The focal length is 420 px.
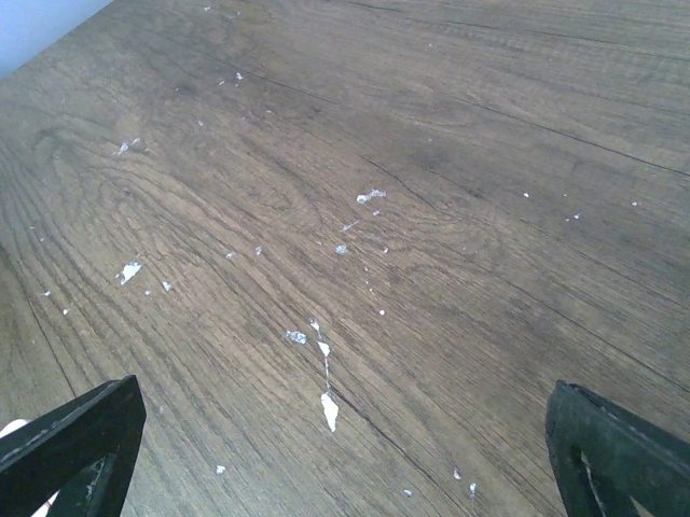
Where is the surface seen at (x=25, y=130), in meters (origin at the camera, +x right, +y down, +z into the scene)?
(-0.383, -0.154, 0.502)

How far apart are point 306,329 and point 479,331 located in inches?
4.08

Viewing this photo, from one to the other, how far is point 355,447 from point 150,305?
0.606 feet

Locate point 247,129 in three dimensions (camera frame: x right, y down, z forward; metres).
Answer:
(-0.088, -0.119, 0.387)

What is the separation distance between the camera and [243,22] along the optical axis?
1.636ft

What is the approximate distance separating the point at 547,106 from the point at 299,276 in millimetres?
220

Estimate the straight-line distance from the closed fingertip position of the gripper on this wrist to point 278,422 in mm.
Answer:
160

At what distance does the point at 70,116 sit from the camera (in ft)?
1.607

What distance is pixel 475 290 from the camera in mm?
249

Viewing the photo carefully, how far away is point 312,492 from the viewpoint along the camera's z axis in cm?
21.6

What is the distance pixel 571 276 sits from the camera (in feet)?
0.779

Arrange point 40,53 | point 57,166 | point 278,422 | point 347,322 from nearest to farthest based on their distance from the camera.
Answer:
point 278,422
point 347,322
point 57,166
point 40,53

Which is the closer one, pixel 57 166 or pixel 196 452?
pixel 196 452

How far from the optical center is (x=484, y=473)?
7.86 inches

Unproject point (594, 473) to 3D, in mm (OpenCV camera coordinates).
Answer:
(48, 41, 79)

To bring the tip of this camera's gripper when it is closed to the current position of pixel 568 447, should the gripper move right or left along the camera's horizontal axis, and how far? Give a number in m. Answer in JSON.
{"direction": "right", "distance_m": 0.044}

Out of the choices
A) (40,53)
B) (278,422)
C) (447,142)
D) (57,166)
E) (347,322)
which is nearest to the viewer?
(278,422)

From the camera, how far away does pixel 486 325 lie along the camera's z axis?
0.774 ft

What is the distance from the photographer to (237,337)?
0.275 metres

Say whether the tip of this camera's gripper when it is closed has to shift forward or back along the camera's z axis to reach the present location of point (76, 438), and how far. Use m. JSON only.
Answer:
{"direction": "back", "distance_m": 0.023}

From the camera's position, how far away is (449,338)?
23.8 cm

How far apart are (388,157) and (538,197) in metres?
0.112

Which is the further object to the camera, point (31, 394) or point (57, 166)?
point (57, 166)

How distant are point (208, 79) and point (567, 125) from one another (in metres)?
0.357

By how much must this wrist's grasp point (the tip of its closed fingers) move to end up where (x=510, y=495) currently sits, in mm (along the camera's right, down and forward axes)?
(76, 75, 97)

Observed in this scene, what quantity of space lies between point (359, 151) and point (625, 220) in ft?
0.616

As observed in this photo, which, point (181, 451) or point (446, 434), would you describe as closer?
point (446, 434)
